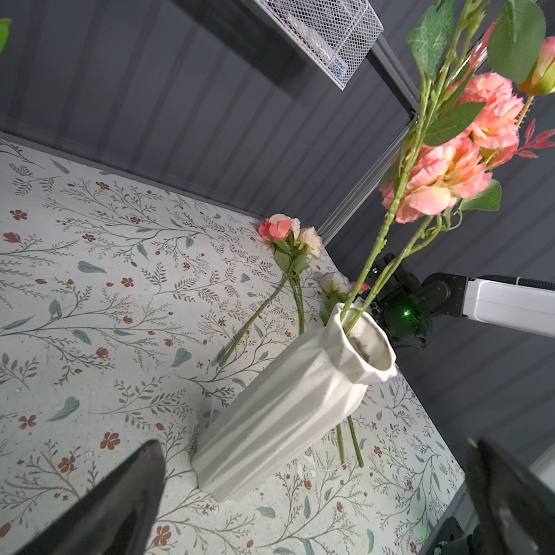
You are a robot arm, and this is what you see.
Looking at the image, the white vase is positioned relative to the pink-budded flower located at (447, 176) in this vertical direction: down.
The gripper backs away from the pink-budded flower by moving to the left.
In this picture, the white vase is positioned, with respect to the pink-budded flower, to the left.
